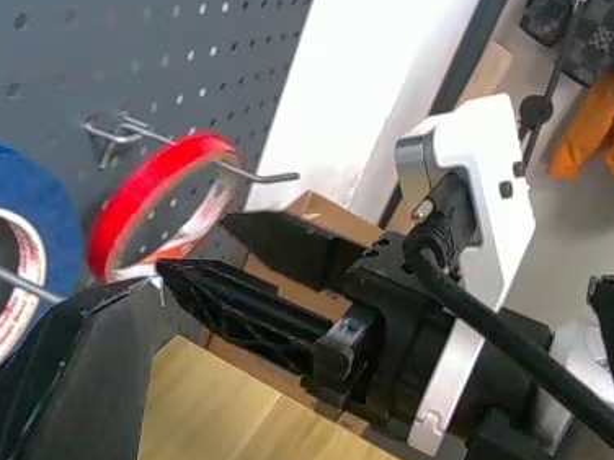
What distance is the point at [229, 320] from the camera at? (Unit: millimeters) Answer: about 221 mm
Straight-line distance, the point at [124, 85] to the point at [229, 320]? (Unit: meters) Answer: about 0.141 m
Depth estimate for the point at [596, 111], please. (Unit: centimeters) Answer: about 113.1 cm
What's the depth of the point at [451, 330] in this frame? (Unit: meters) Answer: about 0.195 m
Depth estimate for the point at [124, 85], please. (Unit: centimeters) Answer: about 30.3 cm
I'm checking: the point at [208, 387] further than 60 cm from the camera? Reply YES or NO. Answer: NO
